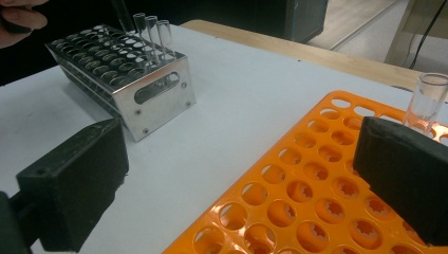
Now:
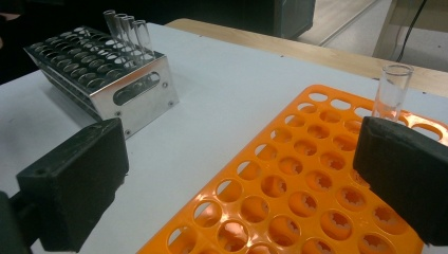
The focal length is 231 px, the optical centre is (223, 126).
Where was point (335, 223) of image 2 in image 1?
[360, 232]
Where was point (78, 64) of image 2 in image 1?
[100, 61]
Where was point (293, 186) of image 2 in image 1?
[319, 192]
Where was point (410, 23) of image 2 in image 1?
[424, 32]
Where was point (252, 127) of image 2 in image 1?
[270, 131]
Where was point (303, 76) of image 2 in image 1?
[321, 82]
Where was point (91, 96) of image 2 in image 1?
[114, 94]
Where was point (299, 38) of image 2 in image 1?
[309, 42]
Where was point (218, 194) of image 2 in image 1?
[243, 196]
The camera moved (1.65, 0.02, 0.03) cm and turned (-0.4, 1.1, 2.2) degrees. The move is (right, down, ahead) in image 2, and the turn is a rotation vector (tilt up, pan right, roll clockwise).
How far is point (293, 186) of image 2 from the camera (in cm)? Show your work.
Same point in image 1: (319, 192)
Lens distortion: small
Corrected for the turn = (319, 192) rotated by (0.4, -1.1, -2.2) degrees = (316, 186)
Shift in x = 316 - 293 = 23 px
Pixels from centre = 316 - 223 = 93 px
Depth = (focal length * move right - pixels from centre * move ahead) / shift = (231 * 1.65 - 93 * 0.03) / 23 = (381.15 - 2.79) / 23 = 378.36 / 23 = 16.5 cm
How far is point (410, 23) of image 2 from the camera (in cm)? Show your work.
Same point in image 1: (424, 32)
Lens distortion: small
Corrected for the turn = (424, 32) rotated by (0.4, -1.1, -2.2) degrees = (413, 24)
Shift in x = 413 - 410 = 3 px, too small to triangulate
Depth by eye: about 115.9 cm
